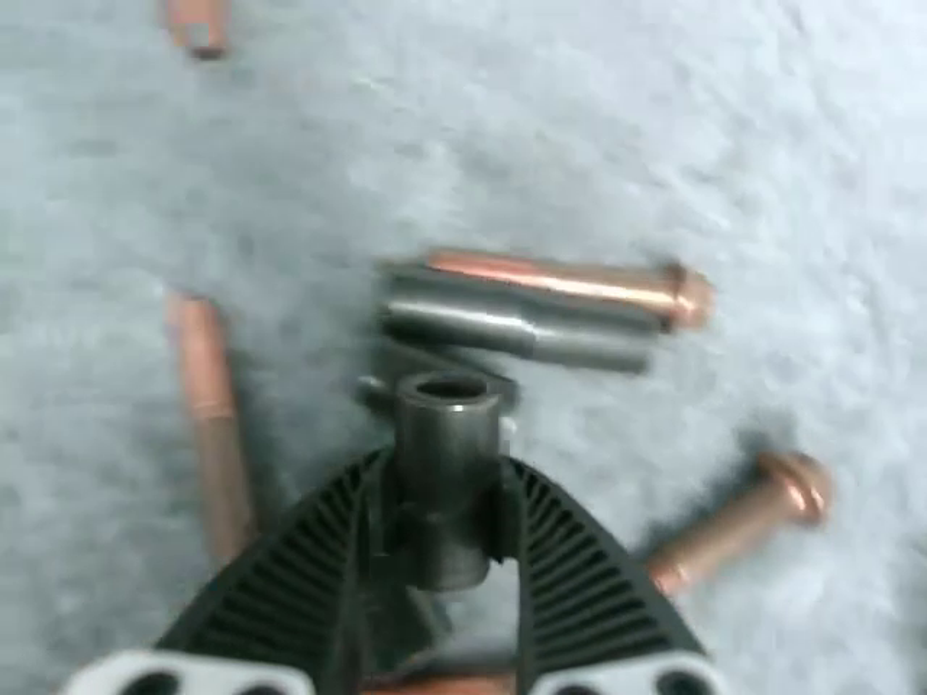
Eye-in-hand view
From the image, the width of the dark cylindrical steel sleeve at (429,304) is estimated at 0.6 inches.
